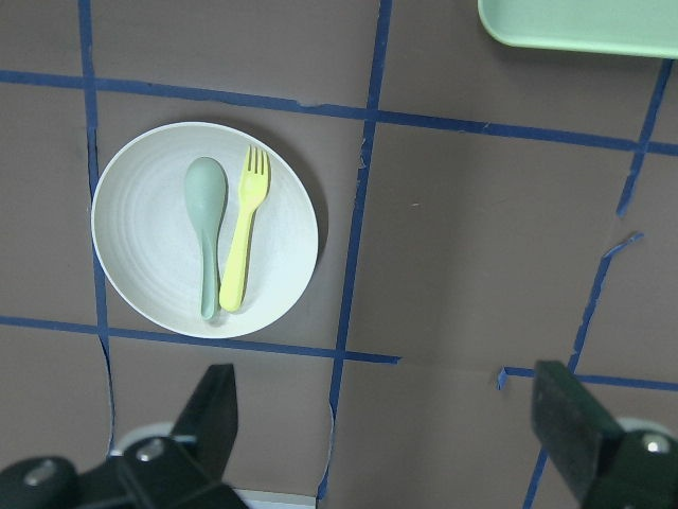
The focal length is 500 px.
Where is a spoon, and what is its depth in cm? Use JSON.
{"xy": [206, 186], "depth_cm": 43.4}
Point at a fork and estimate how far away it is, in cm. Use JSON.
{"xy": [252, 190], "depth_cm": 43.6}
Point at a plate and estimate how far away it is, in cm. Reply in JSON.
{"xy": [146, 248], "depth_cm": 46.2}
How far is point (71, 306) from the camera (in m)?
0.487
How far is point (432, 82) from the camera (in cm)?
41.4
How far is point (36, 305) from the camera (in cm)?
48.6
